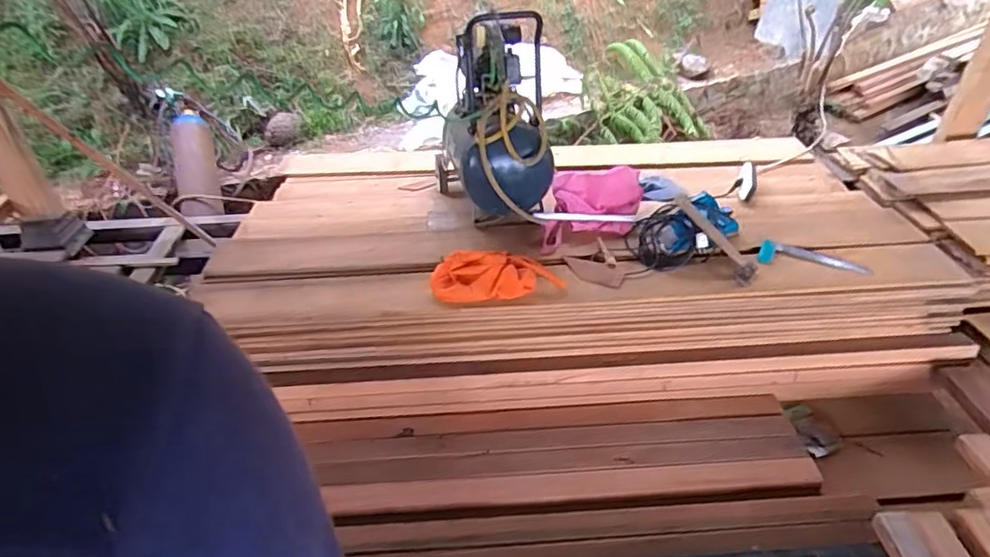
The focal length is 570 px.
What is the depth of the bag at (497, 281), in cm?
163.8
